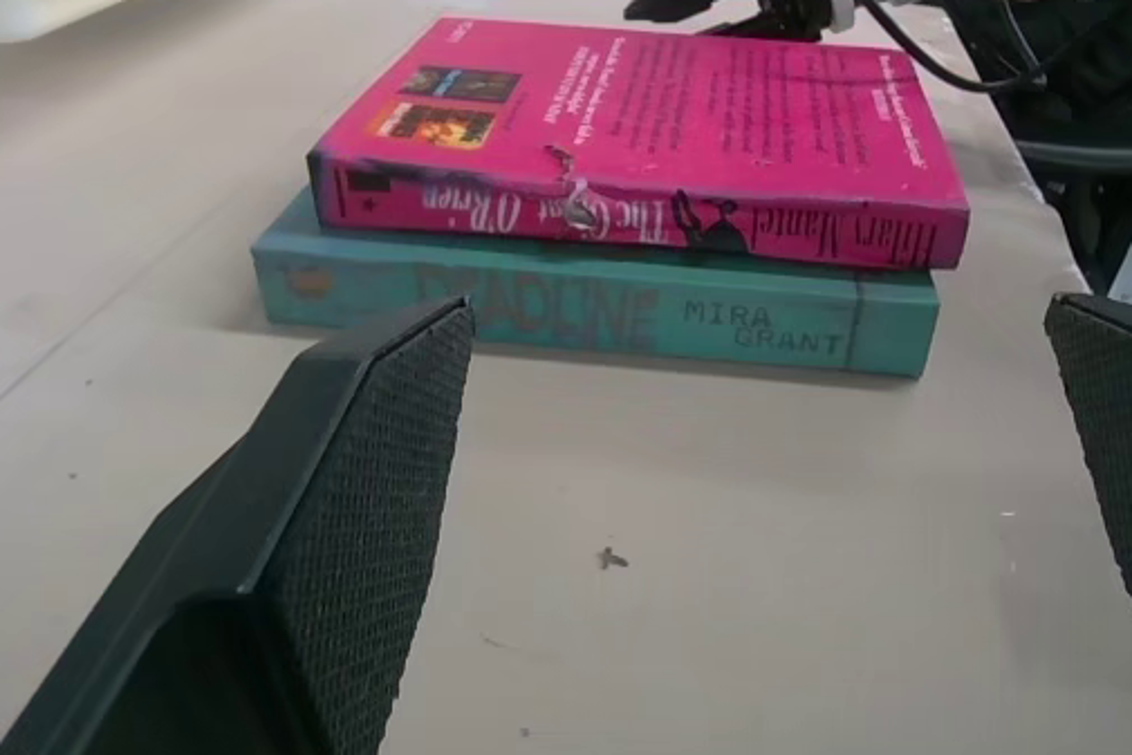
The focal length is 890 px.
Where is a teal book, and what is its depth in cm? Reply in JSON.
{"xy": [597, 314], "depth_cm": 29.7}
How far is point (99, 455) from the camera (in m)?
0.25
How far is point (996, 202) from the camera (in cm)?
40.8
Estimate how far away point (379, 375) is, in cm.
7.5
